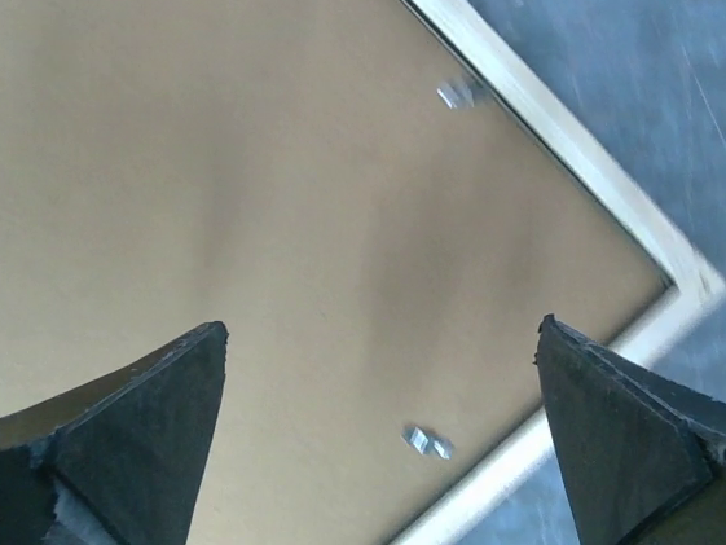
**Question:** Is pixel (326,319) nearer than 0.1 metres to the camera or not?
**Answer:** no

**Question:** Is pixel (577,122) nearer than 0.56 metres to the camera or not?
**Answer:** yes

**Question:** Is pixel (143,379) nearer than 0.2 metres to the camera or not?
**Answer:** yes

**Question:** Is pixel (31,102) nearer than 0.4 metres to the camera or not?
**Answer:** yes

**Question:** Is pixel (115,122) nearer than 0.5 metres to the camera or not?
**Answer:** yes

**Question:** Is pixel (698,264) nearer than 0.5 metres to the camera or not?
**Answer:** yes

